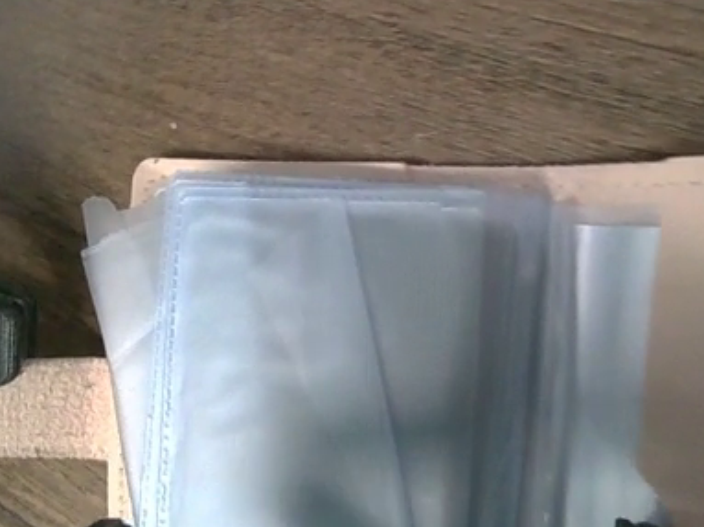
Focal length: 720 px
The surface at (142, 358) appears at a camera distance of 12.3 centimetres.
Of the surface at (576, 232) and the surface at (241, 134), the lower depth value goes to the surface at (576, 232).
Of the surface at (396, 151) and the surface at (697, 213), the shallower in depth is the surface at (697, 213).
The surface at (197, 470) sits 11.5 centimetres from the camera.
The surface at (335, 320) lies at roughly 10.7 centimetres from the camera.
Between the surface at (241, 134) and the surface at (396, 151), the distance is 3.3 centimetres.
